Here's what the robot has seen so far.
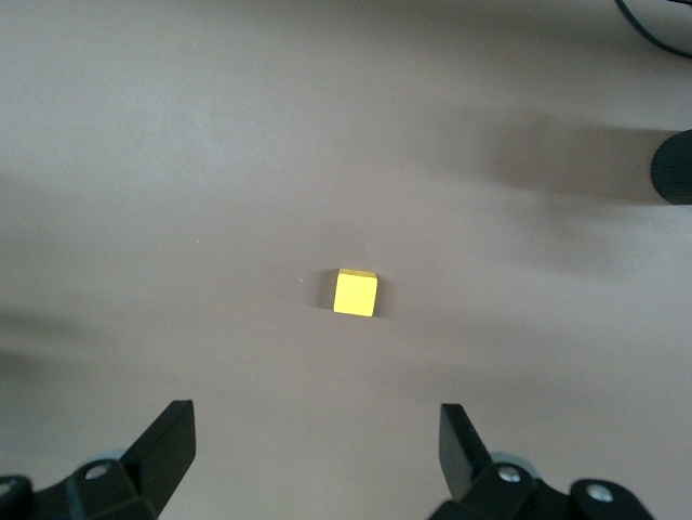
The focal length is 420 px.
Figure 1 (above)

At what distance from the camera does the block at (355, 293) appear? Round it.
Approximately 52 centimetres
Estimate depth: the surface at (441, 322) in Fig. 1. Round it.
Approximately 58 centimetres
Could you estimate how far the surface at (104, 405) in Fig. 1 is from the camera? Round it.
Approximately 60 centimetres
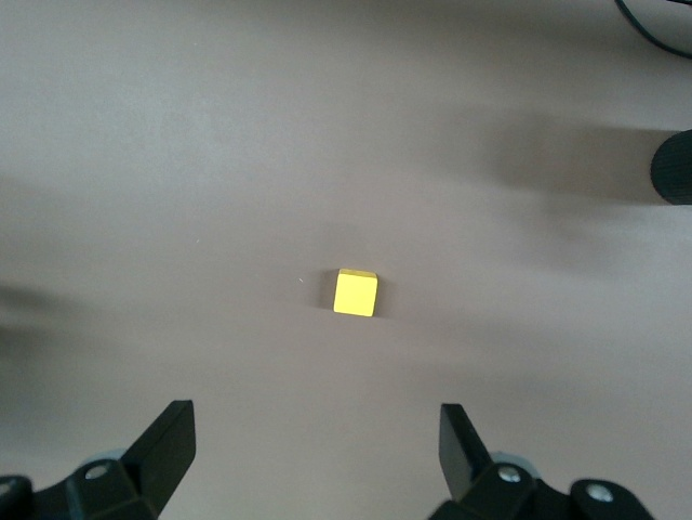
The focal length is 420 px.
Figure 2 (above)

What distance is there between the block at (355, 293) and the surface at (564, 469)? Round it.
Approximately 41 centimetres
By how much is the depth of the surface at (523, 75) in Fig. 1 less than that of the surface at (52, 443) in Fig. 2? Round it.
8 centimetres
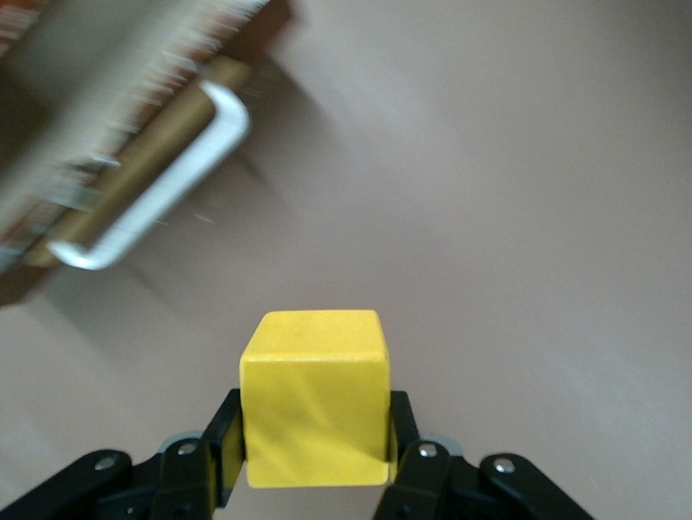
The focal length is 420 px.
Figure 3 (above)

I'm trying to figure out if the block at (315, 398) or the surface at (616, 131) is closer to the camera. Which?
The block at (315, 398)
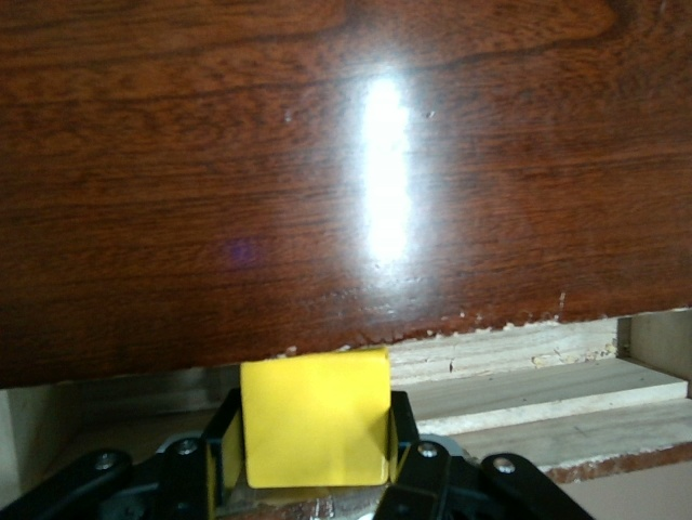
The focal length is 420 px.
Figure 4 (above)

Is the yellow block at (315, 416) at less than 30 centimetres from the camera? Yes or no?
Yes
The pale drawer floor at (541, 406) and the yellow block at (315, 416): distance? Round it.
Approximately 12 centimetres
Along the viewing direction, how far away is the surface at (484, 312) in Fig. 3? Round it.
Approximately 44 centimetres
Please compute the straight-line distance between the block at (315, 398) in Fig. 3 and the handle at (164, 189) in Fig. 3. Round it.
Approximately 22 centimetres
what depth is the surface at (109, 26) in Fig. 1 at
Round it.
Approximately 53 centimetres
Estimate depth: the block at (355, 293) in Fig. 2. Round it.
Approximately 52 centimetres
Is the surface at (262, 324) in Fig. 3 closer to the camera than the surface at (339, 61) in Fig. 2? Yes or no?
Yes
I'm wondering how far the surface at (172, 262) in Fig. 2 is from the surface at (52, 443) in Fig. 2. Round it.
Approximately 33 centimetres
